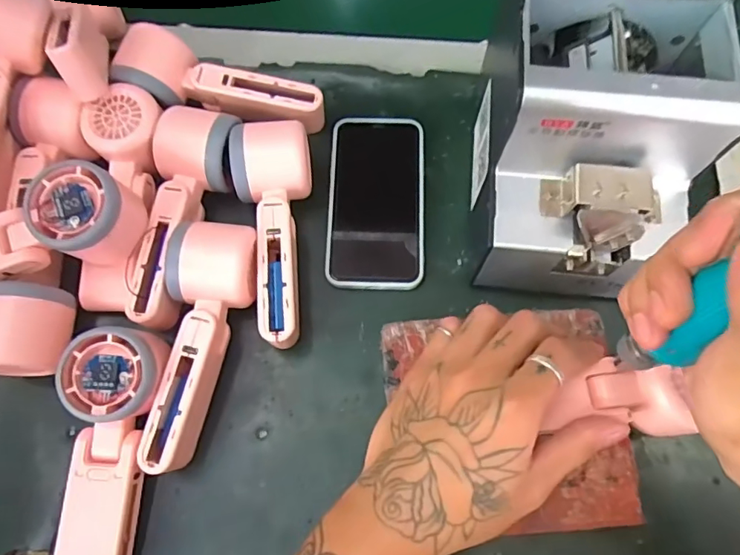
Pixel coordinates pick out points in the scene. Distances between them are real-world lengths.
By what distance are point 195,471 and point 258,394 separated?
0.213 ft

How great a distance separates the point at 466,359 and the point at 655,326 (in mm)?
94

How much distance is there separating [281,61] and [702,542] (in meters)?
0.48

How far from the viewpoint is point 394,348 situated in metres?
0.33

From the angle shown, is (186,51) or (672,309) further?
(186,51)

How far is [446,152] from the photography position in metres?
0.42

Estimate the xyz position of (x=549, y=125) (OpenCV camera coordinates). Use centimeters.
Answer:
(10.0, -8.5, 28.5)

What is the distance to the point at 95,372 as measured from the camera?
321 millimetres

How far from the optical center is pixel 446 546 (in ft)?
0.85

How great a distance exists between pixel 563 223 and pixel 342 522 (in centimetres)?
21.7

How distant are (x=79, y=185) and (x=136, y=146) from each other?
66 millimetres

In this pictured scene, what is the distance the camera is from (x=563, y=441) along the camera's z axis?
27.5cm

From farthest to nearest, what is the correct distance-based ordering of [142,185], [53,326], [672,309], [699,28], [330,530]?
[142,185]
[53,326]
[699,28]
[330,530]
[672,309]

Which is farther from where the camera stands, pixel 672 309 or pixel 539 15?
pixel 539 15

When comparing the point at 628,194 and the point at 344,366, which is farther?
the point at 344,366

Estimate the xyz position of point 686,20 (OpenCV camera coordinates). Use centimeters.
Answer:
(19.3, -15.7, 31.2)

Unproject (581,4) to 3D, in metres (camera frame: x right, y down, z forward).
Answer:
(0.126, -0.163, 0.306)

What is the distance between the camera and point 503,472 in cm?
25.1

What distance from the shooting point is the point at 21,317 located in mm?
332

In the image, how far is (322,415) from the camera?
0.36 meters

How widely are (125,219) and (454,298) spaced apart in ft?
0.79

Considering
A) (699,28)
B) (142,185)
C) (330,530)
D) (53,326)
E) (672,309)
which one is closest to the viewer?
(672,309)

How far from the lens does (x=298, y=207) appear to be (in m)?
0.40
